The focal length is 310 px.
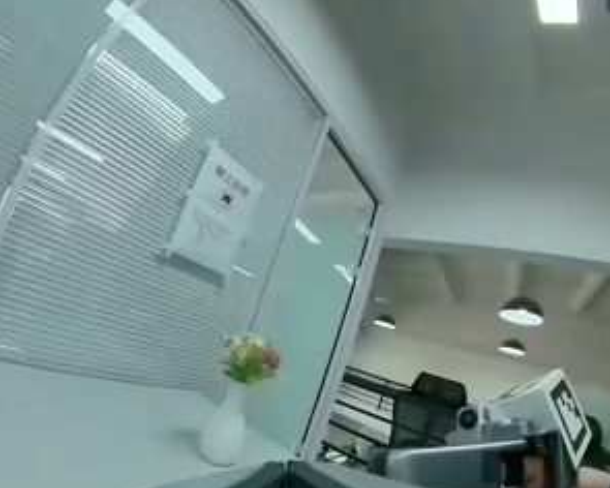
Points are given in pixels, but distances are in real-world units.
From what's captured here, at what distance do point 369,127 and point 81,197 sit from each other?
1.976 m

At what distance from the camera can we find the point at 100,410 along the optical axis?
2.051 ft

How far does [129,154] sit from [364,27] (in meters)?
2.098

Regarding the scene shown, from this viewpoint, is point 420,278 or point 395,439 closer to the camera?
point 395,439

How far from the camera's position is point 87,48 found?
86.1 cm

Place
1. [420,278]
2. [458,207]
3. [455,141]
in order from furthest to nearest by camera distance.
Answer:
[420,278] > [455,141] > [458,207]

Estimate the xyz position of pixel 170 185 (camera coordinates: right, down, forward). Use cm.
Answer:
(-49.8, -23.3, 113.3)

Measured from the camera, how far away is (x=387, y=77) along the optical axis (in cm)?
257.6

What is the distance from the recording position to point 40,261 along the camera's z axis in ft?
2.525

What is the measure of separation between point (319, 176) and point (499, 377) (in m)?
4.996

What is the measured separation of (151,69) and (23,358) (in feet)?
3.522

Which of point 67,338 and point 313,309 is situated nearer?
point 67,338

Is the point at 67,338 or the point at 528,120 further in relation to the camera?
the point at 528,120

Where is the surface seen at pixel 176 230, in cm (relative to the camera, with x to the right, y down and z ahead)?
(-48.4, -6.2, 114.6)

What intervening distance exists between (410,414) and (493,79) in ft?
9.097

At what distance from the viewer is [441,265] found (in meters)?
4.979

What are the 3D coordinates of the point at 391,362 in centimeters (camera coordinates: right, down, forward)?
(162.5, 214.3, 534.2)

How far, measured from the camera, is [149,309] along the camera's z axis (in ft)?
3.474

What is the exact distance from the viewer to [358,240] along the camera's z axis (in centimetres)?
239.2

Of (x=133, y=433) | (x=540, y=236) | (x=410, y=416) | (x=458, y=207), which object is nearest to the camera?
(x=133, y=433)

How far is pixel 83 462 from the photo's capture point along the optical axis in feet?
1.279

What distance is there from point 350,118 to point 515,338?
4949 mm

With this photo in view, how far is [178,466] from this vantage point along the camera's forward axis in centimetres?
51.1
